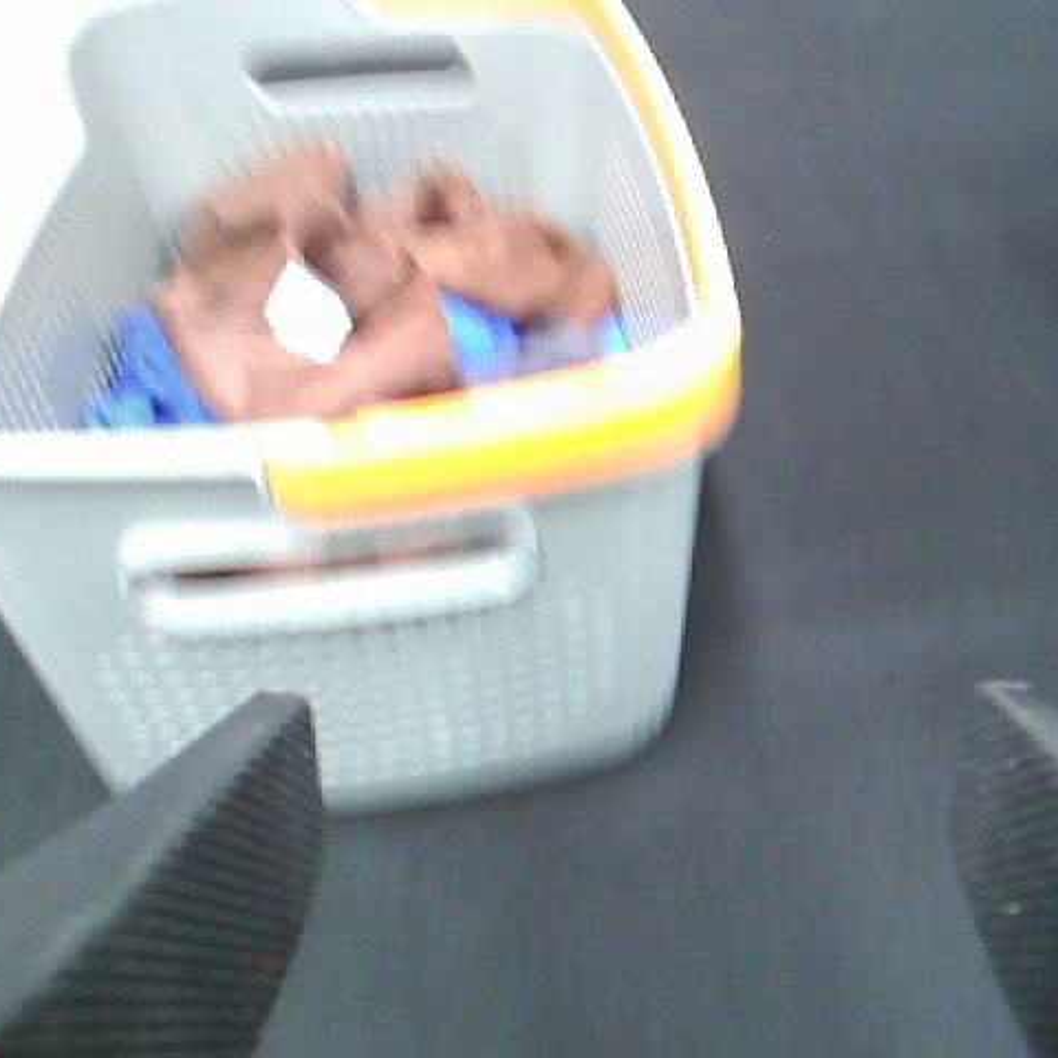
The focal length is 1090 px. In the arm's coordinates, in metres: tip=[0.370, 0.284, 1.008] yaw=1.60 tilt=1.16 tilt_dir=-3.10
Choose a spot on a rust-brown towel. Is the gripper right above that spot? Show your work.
Rust-brown towel: at (375, 296)
Where the gripper would land: below the image
Gap right in the image ≈ -0.127 m
Gap up in the image ≈ 0.381 m
Image right, in the arm's axes = (cos(yaw), sin(yaw)) = (cos(1.60), sin(1.60)) = (-0.029, 1.000)
Image up, in the arm's axes = (-sin(yaw), cos(yaw)) = (-1.000, -0.029)
Move = gap right × image right + gap up × image up = -0.127 × (-0.029, 1.000) + 0.381 × (-1.000, -0.029) = (-0.377, -0.138) m
Goal = tip + move = (0.370, 0.284) + (-0.377, -0.138) = (-0.007, 0.146) m
Length of the move = √((-0.377)² + (-0.138)²) = 0.401 m
Lined up (within 0.02 m)? 0.401 ≥ 0.02, so no
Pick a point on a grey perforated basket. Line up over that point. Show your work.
Grey perforated basket: at (441, 638)
Where the gripper would land: below the image
Gap right in the image ≈ -0.067 m
Gap up in the image ≈ 0.161 m
Image right, in the arm's axes = (cos(yaw), sin(yaw)) = (cos(1.60), sin(1.60)) = (-0.029, 1.000)
Image up, in the arm's axes = (-sin(yaw), cos(yaw)) = (-1.000, -0.029)
Move = gap right × image right + gap up × image up = -0.067 × (-0.029, 1.000) + 0.161 × (-1.000, -0.029) = (-0.159, -0.072) m
Goal = tip + move = (0.370, 0.284) + (-0.159, -0.072) = (0.211, 0.212) m
Length of the move = √((-0.159)² + (-0.072)²) = 0.175 m
Lined up before the move (within 0.02 m)? 0.175 ≥ 0.02, so no
